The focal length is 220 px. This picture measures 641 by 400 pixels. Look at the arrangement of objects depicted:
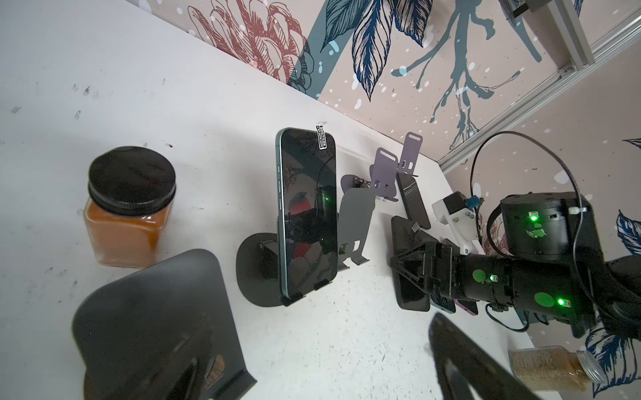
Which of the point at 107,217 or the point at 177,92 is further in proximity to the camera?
the point at 177,92

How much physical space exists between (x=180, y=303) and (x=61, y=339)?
10.9cm

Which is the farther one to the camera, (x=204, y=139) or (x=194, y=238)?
(x=204, y=139)

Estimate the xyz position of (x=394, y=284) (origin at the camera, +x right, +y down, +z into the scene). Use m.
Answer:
(0.123, 0.139, 0.372)

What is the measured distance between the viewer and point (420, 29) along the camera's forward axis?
20.11 inches

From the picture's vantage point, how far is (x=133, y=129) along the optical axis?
262mm

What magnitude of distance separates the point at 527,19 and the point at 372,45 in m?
0.359

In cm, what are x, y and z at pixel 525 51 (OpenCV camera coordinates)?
(52.7, -34.4, 57.4)

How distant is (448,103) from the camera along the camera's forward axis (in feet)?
2.204

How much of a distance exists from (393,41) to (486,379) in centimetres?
61.0

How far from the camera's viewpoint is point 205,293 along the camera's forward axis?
0.142 metres

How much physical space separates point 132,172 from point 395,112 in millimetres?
670

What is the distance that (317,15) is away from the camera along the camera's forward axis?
1.508 ft

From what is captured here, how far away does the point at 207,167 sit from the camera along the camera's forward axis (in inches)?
11.45

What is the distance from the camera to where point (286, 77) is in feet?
1.770

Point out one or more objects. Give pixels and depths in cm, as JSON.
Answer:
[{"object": "wood-based stand", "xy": [149, 312], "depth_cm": 12.1}, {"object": "jar", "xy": [128, 222], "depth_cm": 14.1}, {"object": "empty stand", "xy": [357, 214], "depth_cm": 29.5}, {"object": "phone", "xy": [309, 211], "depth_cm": 21.6}]

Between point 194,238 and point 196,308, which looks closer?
point 196,308

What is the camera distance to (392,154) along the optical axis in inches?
16.19
